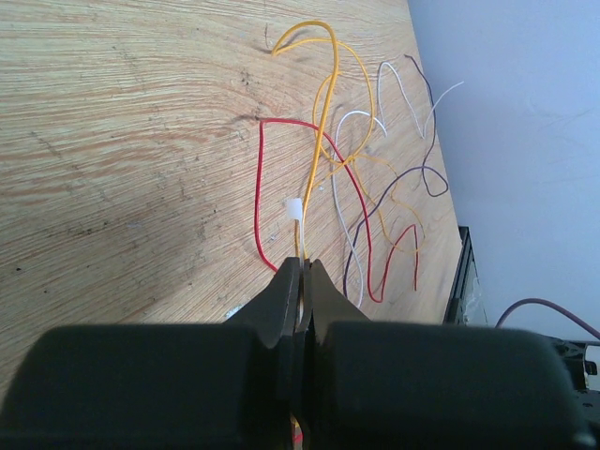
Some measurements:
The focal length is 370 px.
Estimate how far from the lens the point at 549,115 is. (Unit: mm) 575 millimetres
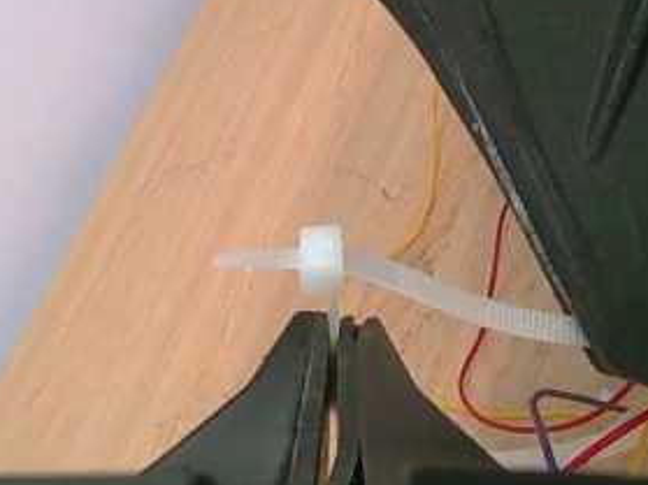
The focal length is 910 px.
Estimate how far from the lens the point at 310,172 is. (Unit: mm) 473 millimetres
